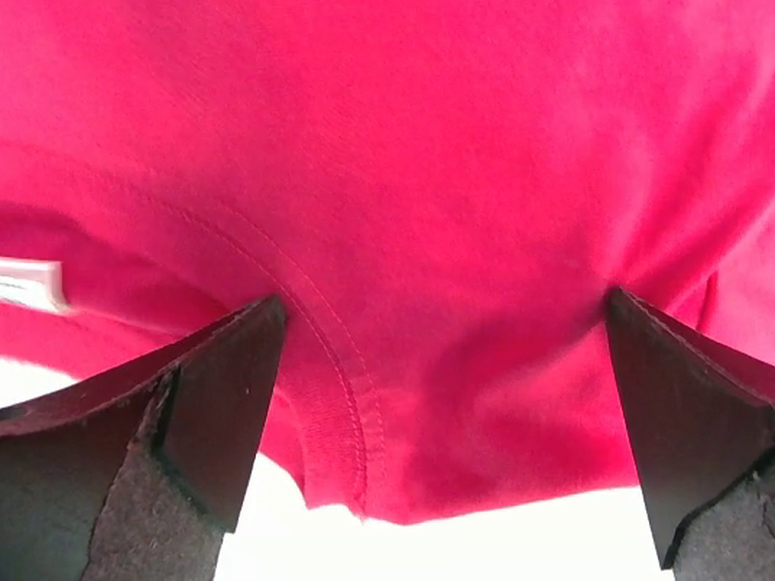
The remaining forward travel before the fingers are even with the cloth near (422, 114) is 2.0 cm.
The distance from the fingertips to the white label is 10.1 cm.
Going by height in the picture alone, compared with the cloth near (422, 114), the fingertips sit lower.
